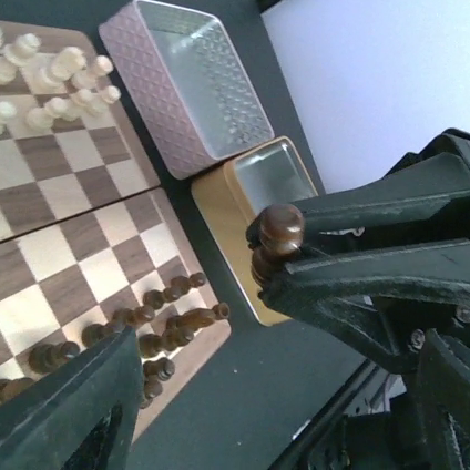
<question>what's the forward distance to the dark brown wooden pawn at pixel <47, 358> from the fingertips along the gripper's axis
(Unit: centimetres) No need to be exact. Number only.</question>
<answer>10</answer>
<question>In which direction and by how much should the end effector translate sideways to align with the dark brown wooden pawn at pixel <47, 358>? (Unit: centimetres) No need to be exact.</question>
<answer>13 left</answer>
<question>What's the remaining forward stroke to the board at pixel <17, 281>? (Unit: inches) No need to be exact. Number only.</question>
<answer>5</answer>
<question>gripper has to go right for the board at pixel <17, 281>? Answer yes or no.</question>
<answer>No</answer>
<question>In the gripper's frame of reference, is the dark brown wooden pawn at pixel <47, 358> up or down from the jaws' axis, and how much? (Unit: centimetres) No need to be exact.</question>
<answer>10 down</answer>
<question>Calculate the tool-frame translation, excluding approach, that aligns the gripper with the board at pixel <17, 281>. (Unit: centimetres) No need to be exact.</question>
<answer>15 left; 7 down</answer>
